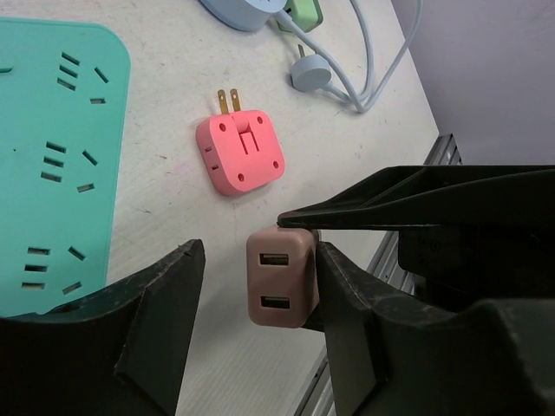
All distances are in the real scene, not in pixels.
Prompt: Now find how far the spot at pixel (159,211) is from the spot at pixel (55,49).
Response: 9.5 centimeters

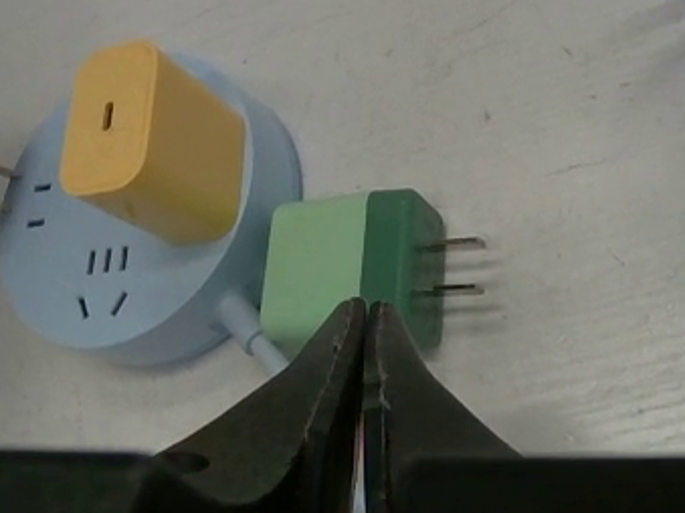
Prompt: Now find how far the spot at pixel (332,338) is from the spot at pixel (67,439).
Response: 17.6 centimeters

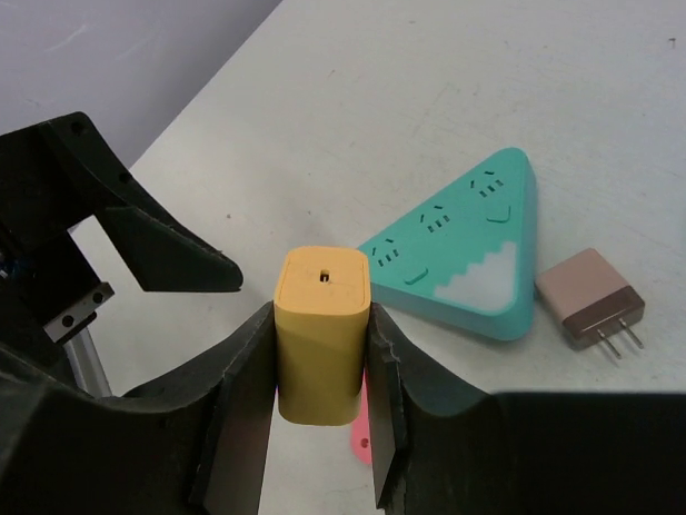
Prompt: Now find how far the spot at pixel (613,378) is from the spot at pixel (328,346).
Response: 20.0 centimeters

